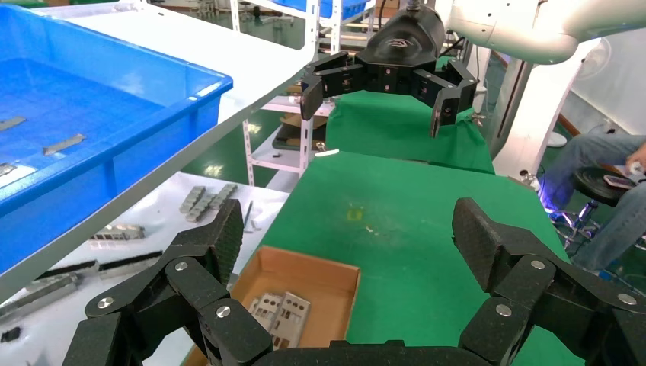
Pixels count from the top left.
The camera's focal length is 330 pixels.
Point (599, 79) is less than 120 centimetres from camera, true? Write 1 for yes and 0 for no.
0

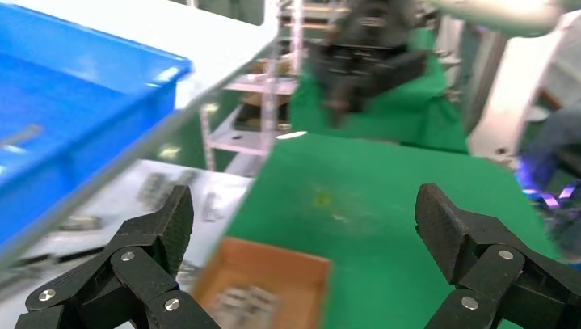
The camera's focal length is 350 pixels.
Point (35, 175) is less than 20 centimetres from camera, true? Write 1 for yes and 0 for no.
0

